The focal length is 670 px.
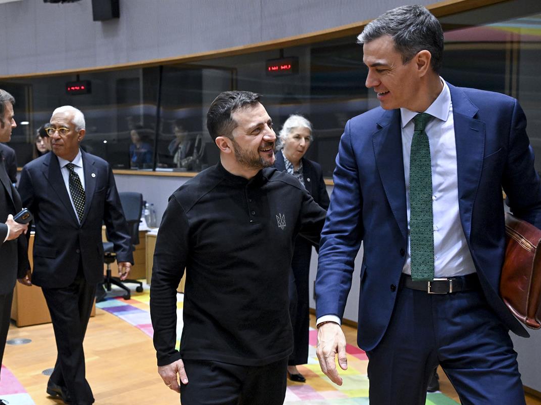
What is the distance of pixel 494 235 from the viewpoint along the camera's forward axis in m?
1.96

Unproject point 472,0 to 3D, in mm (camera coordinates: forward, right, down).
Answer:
(4491, 1353, -1355)

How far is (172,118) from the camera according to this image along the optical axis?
8.67 metres

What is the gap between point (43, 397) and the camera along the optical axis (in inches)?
167

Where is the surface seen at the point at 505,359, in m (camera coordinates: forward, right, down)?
(1.91, 0.67, 0.45)

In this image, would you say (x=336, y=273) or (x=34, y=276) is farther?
(x=34, y=276)

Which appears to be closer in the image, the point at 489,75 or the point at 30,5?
the point at 489,75

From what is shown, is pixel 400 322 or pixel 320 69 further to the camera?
pixel 320 69

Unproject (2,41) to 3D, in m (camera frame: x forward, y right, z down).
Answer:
(10.54, -4.17, -2.51)

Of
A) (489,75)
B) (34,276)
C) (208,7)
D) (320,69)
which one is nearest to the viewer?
(34,276)

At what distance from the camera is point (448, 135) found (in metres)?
1.99

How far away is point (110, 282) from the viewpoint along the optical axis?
24.5ft

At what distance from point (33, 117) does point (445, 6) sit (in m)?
7.65

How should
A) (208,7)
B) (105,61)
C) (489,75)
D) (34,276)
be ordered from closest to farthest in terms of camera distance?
(34,276) → (489,75) → (208,7) → (105,61)

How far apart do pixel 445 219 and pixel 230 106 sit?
0.85 meters

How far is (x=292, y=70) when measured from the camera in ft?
22.2

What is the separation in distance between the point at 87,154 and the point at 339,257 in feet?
8.46

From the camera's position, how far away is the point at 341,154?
2.13m

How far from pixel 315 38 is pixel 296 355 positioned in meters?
3.14

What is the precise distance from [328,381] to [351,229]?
2.64 metres

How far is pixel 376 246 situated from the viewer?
2.02 metres

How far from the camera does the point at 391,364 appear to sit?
2005 mm

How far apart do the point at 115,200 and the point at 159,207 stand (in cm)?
428
